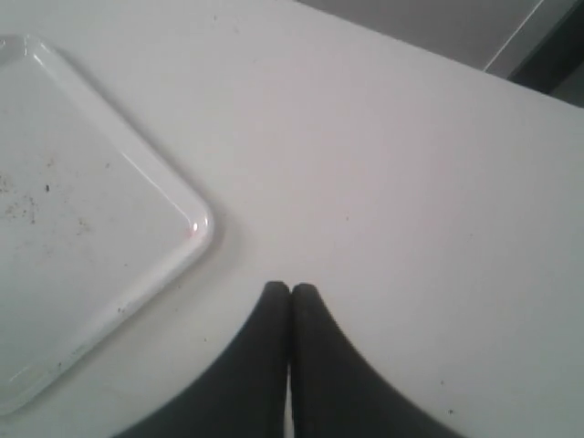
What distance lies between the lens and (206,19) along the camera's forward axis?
452mm

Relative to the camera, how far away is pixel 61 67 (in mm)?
385

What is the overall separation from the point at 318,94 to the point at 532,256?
0.797 ft

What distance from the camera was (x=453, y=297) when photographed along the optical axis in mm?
365

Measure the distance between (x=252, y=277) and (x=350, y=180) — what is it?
0.415 feet

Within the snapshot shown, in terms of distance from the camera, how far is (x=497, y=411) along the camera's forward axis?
12.98 inches

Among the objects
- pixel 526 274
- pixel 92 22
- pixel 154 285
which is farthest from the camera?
pixel 92 22

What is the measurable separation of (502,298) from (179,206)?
0.273m

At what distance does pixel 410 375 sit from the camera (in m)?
0.330

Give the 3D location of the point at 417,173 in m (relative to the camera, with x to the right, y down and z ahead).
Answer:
(0.117, -0.024, 0.415)

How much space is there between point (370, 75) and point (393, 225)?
0.167 m

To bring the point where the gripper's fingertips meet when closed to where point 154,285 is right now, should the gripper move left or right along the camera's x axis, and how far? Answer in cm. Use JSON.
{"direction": "left", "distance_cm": 9.6}

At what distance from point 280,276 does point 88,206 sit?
6.05 inches

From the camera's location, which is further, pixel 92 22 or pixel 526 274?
pixel 92 22

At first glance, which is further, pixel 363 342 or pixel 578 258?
pixel 578 258

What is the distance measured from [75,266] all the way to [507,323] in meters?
0.333

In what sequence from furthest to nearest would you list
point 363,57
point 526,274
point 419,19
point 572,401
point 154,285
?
1. point 419,19
2. point 363,57
3. point 526,274
4. point 572,401
5. point 154,285

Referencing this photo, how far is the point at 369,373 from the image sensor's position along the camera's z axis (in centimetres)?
7.8

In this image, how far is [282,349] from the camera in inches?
3.45

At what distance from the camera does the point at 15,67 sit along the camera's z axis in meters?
0.382

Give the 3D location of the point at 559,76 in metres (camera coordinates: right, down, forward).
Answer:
(0.543, -0.250, 0.916)

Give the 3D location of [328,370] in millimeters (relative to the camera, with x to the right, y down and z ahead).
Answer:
(6, 29, 77)

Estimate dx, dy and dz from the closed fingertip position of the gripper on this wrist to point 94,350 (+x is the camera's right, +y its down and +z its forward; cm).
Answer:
(-12.8, 6.7, 17.7)

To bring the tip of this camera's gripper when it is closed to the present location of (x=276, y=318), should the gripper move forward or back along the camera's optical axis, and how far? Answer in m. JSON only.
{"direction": "back", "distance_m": 0.024}

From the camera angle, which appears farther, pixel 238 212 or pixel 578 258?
pixel 578 258

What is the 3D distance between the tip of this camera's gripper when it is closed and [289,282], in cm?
22.6

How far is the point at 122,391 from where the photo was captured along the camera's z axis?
29.0 cm
